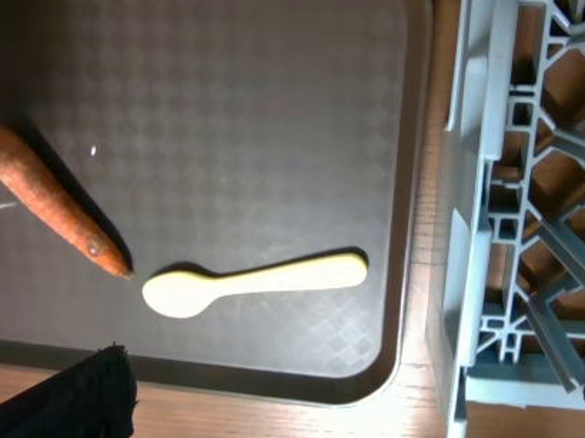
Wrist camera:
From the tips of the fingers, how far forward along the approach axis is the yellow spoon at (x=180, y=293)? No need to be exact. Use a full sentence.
The forward offset of the yellow spoon at (x=180, y=293) from the gripper's fingertips along the approach axis is 0.20 m.
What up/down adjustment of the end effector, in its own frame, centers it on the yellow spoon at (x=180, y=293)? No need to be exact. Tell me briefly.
You'd move 0.11 m down.
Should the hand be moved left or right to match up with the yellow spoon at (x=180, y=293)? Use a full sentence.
In the photo, the yellow spoon at (x=180, y=293) is found to the left of the gripper.
